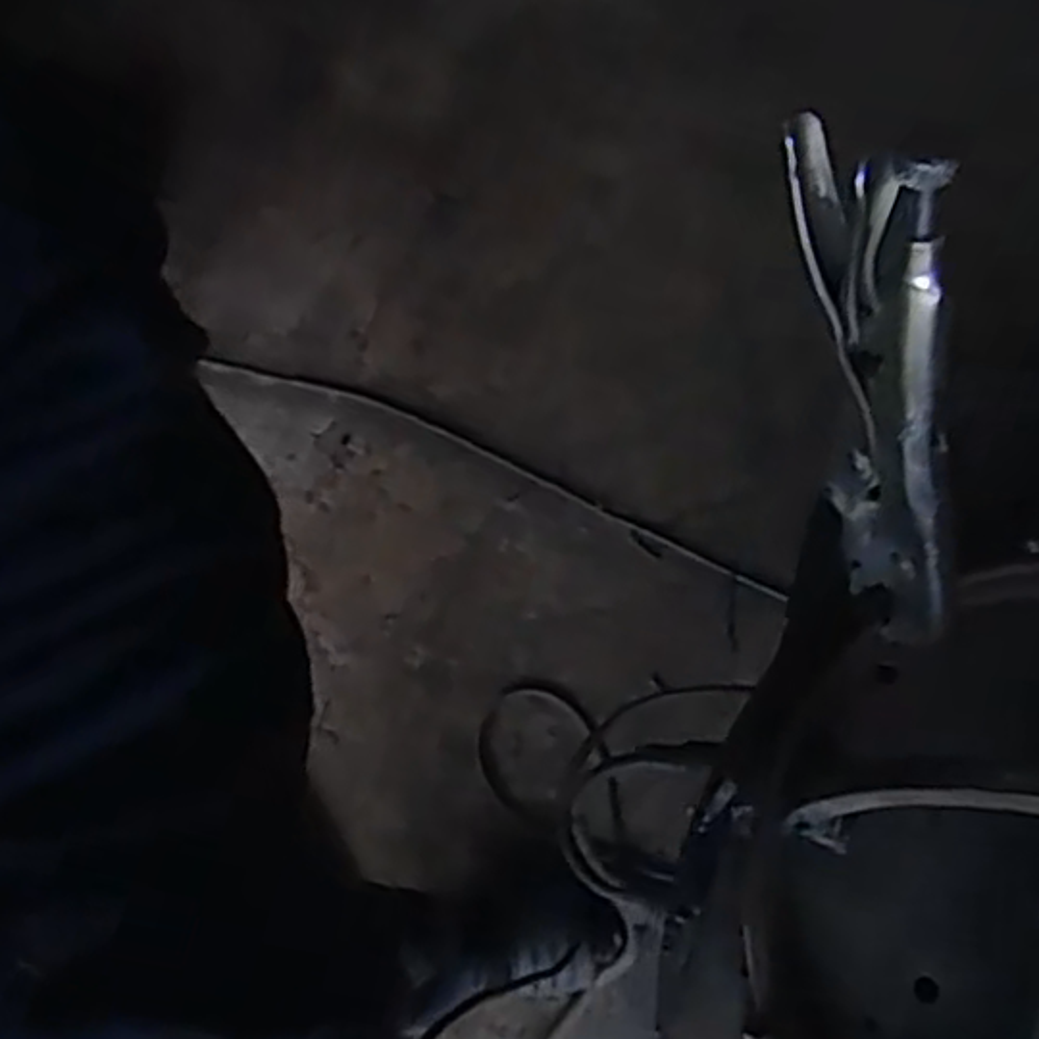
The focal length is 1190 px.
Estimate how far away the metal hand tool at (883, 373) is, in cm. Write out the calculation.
Edges: (893, 158), (893, 636)
Real size across the view ≈ 12.4 cm
Size in pixels = 636 - 158 = 478 px
Depth = focal length * real size / size in pixels = 1190 * 12.4 / 478 = 30.9 cm
